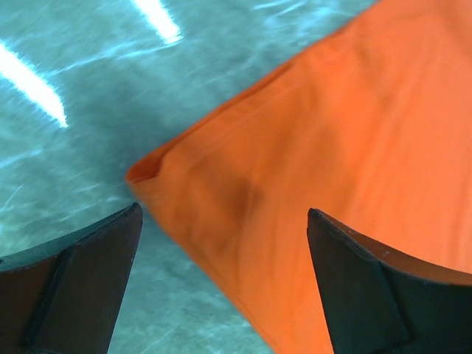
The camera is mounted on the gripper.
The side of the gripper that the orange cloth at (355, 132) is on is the right.
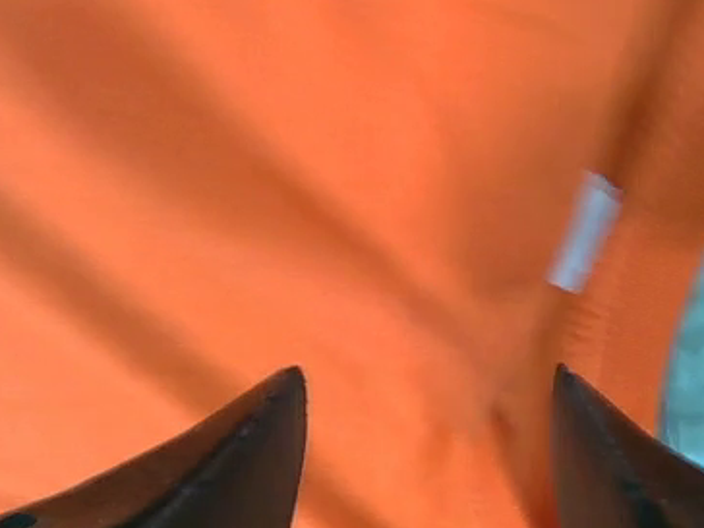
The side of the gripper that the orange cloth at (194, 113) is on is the left.
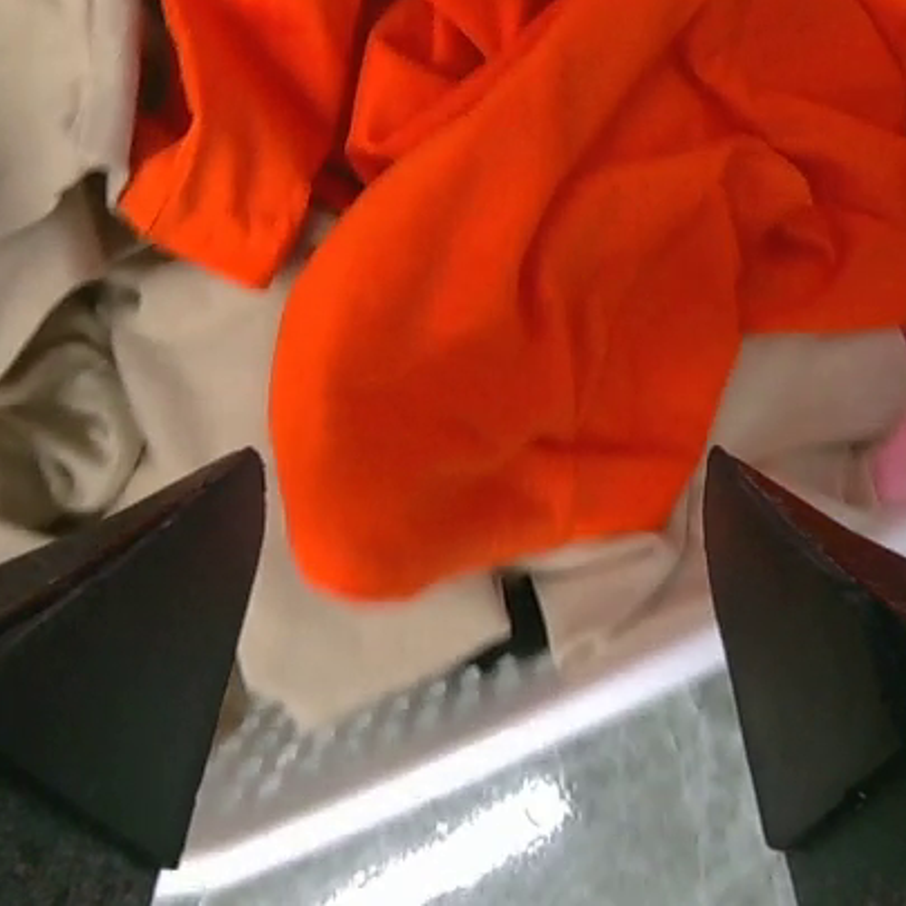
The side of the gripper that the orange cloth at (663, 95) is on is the right.
